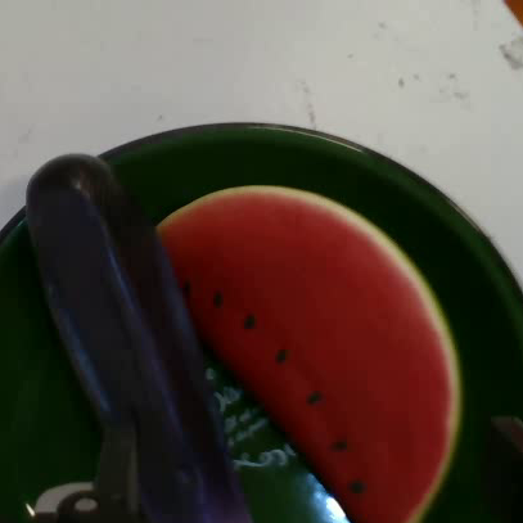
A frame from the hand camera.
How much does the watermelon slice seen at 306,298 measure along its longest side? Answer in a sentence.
The maximum extent of the watermelon slice seen at 306,298 is roughly 13.0 cm.
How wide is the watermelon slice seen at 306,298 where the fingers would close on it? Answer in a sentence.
From the image, the width of the watermelon slice seen at 306,298 is estimated at 7.6 cm.
